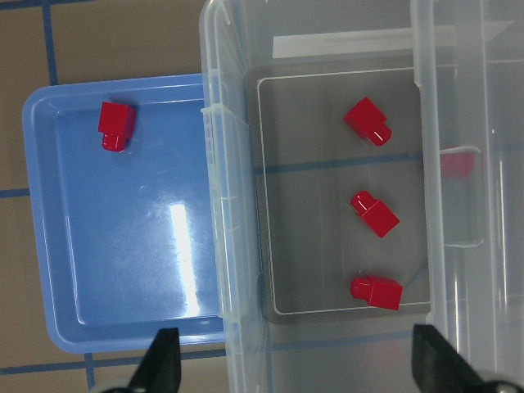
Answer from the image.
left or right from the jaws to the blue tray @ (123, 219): Left.
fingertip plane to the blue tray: 33.6cm.
